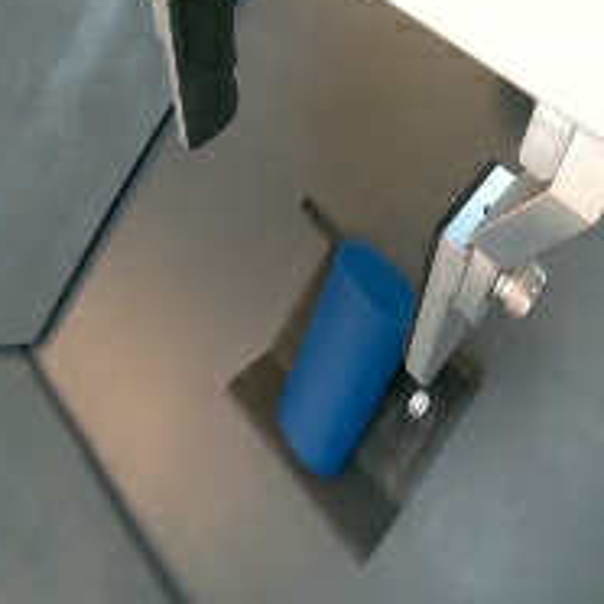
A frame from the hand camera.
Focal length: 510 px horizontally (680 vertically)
From where this photo was taken, how far away is the spot at <180, 186>? Answer: approximately 40.6 cm
At what distance from the camera does the spot at <219, 446> appear? Answer: approximately 36.7 cm
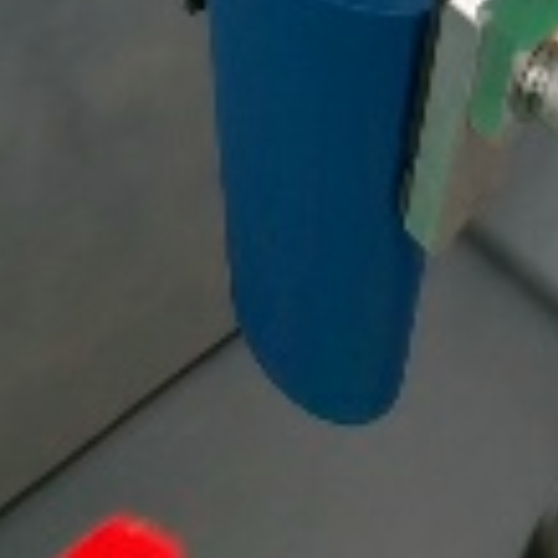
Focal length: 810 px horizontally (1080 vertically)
From where this photo was taken, how far away is the spot at <186, 232>? Answer: approximately 51.1 cm
At what distance from the camera does the spot at <104, 258> appear? Answer: approximately 47.2 cm
